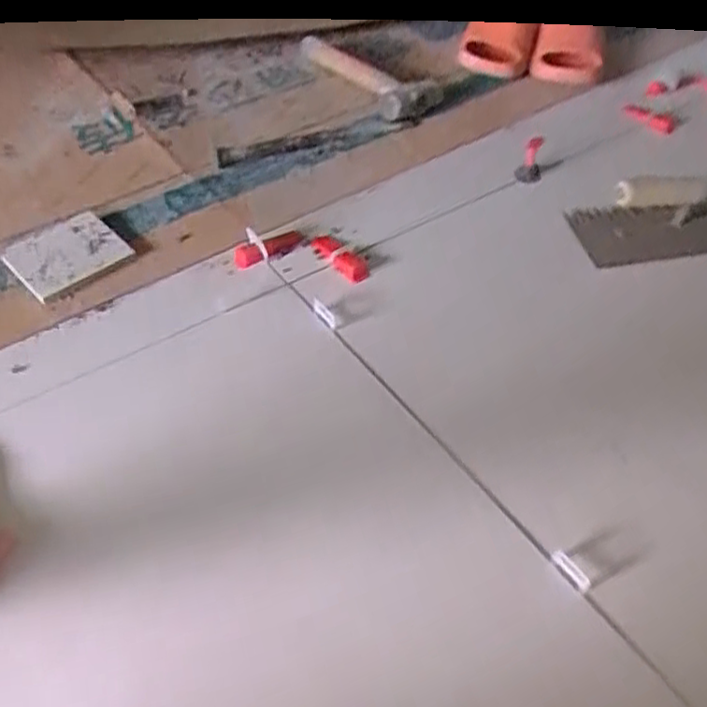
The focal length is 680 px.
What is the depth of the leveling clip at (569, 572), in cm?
55.2
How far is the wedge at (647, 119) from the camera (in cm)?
102.6
